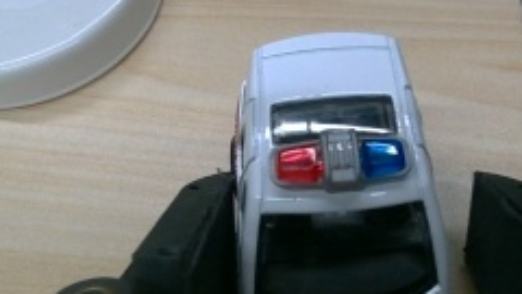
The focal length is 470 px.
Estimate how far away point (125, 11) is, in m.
0.130
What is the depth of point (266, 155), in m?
0.075
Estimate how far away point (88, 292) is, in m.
0.062
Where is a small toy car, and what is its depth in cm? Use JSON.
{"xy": [340, 231], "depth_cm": 7.6}
